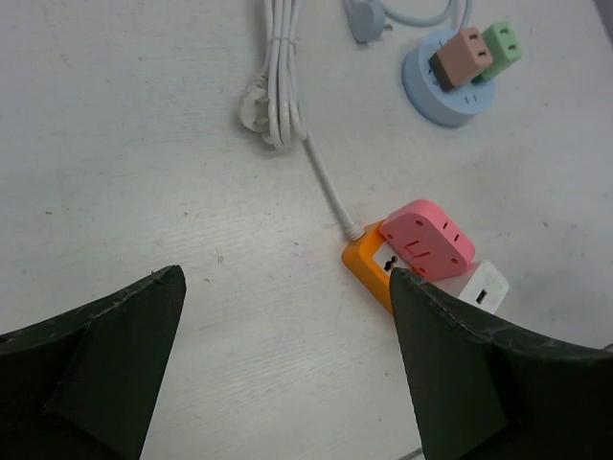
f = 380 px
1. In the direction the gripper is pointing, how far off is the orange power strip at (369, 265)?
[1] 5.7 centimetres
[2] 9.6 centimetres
[2] 9.6 centimetres
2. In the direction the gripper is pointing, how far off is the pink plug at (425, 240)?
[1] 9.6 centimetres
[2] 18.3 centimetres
[1] 9.6 centimetres
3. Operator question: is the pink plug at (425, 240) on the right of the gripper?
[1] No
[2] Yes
[2] Yes
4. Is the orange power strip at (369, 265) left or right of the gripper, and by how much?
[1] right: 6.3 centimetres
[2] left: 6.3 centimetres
[1] right: 6.3 centimetres
